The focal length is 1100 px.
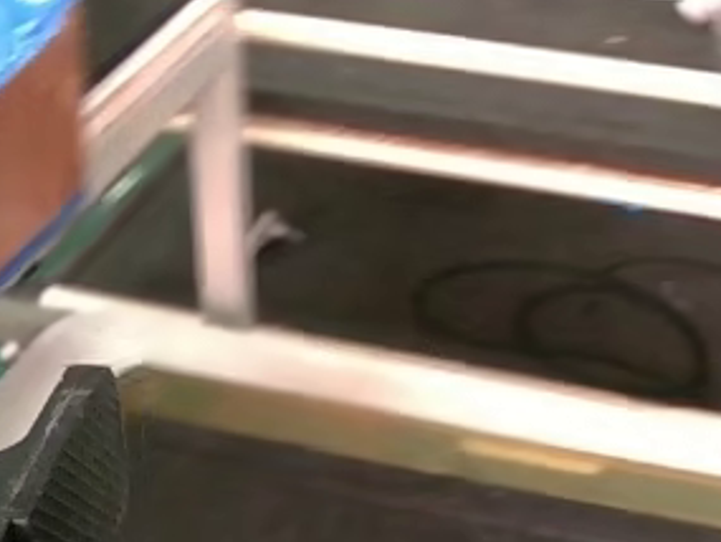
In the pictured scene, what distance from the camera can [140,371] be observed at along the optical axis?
0.678 metres

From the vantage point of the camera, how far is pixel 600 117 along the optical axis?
97.2cm

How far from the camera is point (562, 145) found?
3.200 ft

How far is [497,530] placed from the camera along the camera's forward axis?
557 millimetres

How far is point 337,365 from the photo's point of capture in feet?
2.298

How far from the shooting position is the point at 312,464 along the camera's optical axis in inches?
23.34

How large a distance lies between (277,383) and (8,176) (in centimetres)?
33.9

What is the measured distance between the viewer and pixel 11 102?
1.133 feet

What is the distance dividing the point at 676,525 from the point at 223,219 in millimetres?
358

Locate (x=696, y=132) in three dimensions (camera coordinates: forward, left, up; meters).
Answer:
(0.968, -0.297, 0.121)

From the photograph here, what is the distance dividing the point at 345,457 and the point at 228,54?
268 millimetres

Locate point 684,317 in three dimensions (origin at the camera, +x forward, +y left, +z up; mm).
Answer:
(1348, -401, -59)

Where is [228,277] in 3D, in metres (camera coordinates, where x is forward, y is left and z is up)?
(0.769, 0.091, -0.005)

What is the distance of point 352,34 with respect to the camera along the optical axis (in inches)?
38.59

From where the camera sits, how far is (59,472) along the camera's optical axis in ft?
0.431

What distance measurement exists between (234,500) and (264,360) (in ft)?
0.477
